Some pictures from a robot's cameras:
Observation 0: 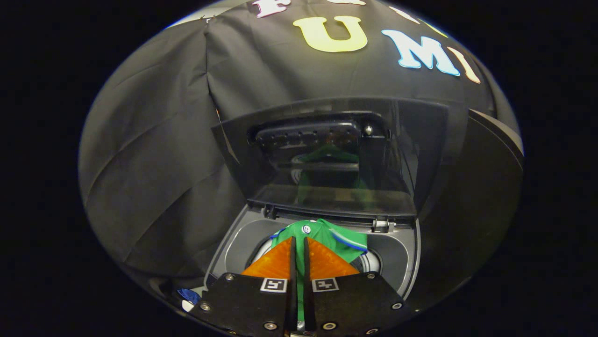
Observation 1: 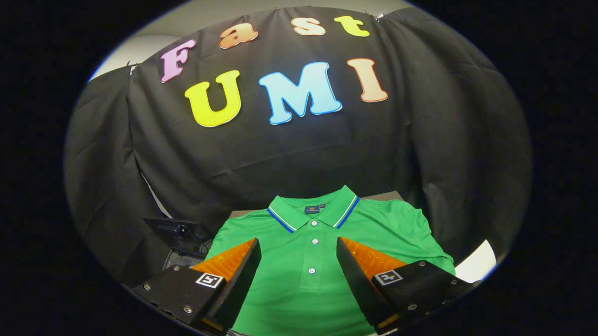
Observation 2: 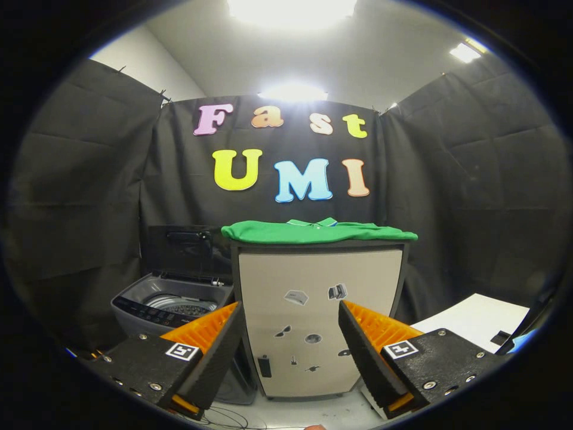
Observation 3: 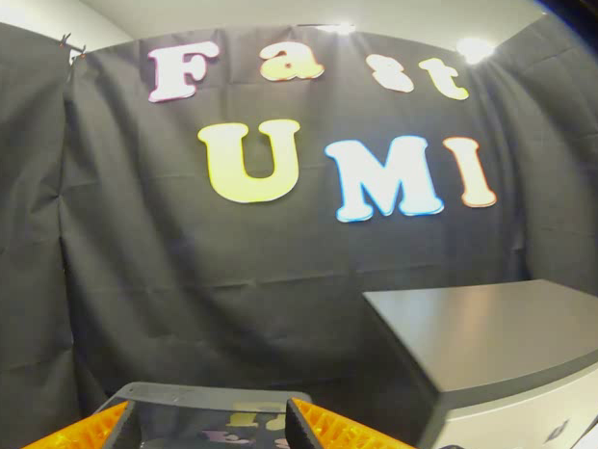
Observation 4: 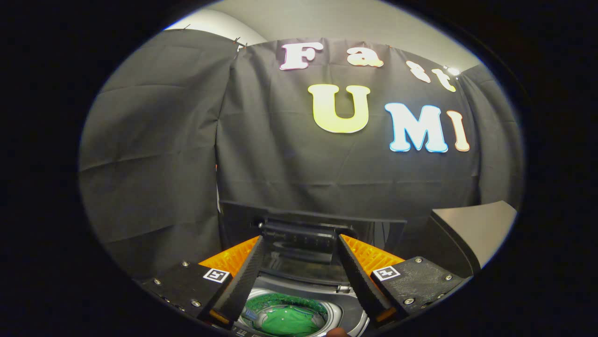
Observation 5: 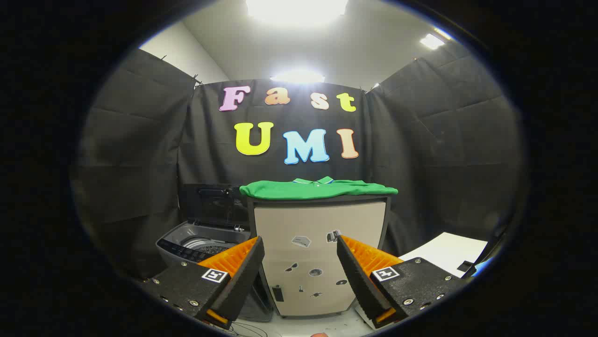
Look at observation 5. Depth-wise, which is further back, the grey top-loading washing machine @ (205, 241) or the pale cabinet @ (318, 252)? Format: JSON {"answer": "grey top-loading washing machine"}
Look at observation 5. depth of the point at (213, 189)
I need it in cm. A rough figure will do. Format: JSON {"answer_cm": 60}
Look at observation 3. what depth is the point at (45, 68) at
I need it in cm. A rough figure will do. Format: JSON {"answer_cm": 76}
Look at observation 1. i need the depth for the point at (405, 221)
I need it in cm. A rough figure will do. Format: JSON {"answer_cm": 21}
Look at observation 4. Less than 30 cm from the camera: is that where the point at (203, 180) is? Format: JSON {"answer": false}
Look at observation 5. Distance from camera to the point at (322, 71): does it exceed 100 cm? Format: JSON {"answer": true}
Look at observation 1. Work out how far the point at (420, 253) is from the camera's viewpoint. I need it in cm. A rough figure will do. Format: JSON {"answer_cm": 15}
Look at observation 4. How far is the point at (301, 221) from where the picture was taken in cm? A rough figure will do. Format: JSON {"answer_cm": 23}
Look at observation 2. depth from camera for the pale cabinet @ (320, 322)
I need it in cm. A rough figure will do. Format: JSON {"answer_cm": 39}
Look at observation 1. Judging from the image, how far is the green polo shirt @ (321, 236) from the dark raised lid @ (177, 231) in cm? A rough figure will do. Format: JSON {"answer_cm": 42}
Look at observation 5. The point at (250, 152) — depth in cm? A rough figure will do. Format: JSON {"answer_cm": 115}
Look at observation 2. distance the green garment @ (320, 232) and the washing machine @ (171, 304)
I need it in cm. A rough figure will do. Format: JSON {"answer_cm": 66}
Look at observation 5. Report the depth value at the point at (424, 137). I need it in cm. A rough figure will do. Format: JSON {"answer_cm": 70}
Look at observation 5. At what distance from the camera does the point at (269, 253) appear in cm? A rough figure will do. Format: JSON {"answer_cm": 38}
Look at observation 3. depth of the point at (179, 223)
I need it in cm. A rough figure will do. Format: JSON {"answer_cm": 91}
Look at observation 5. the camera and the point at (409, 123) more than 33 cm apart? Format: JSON {"answer": true}
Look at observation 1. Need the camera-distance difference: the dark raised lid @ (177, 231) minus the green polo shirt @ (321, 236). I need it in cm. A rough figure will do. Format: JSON {"answer_cm": 10}
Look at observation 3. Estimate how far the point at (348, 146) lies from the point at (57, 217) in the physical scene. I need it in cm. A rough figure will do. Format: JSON {"answer_cm": 98}
